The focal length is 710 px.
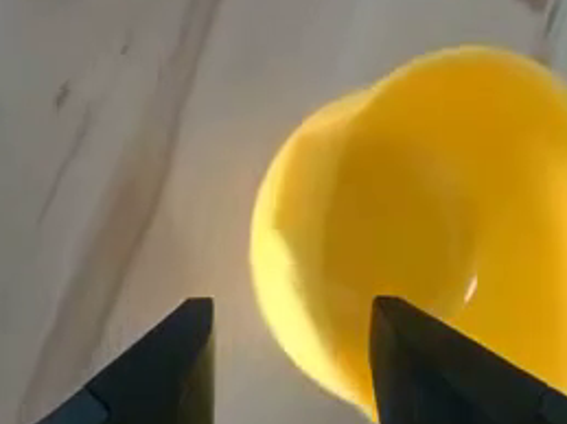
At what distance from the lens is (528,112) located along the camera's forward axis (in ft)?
0.454

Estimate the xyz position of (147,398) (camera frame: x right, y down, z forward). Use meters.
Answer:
(-0.014, 0.019, 0.071)

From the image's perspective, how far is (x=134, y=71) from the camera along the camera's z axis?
0.139 meters

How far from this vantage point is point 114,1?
0.451ft

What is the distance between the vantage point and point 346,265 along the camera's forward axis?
147 mm

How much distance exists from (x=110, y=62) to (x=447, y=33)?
0.084 meters

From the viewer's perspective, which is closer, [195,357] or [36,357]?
[195,357]

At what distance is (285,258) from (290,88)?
4.8 centimetres

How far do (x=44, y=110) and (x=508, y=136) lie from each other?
91 mm

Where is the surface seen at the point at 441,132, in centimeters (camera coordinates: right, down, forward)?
(3.2, -1.6, 14.6)

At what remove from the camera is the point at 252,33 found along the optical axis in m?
0.151

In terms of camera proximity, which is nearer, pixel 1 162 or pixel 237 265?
pixel 1 162

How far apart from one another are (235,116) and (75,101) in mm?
33

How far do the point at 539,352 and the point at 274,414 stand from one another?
5.6cm

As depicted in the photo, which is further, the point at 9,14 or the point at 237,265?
the point at 237,265

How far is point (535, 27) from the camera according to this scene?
187 mm

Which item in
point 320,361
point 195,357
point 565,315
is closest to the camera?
point 195,357

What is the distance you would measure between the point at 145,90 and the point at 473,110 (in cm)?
6.5

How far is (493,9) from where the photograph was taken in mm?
181

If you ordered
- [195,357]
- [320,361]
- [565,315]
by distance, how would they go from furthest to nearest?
[565,315]
[320,361]
[195,357]

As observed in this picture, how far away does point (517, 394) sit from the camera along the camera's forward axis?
0.075 m

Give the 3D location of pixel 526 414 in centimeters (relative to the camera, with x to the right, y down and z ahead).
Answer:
(2.4, 2.0, 7.1)

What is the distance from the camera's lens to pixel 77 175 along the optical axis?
134 millimetres
